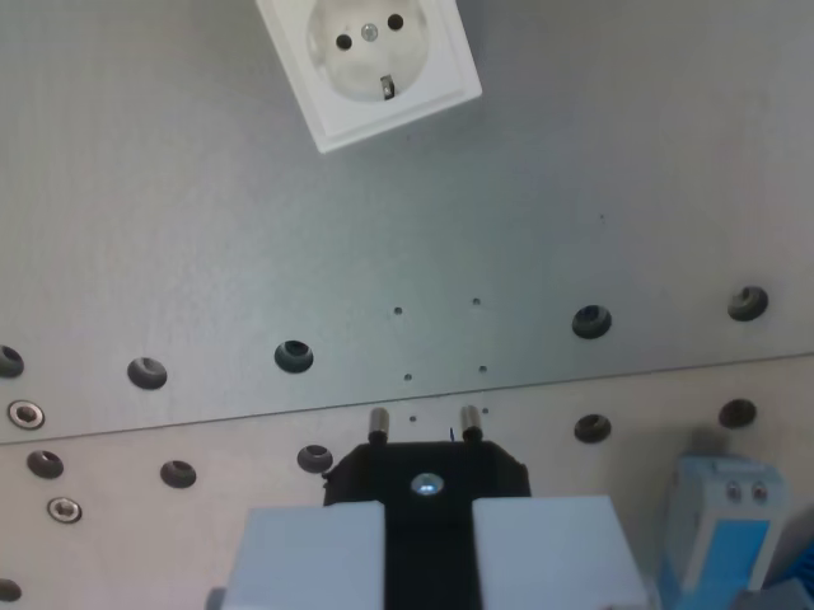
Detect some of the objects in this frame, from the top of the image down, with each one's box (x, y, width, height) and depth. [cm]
1. white power socket: [258, 0, 224, 152]; 27.5 cm
2. blue and white device: [659, 456, 130, 154]; 36.8 cm
3. blue object: [659, 520, 110, 90]; 37.7 cm

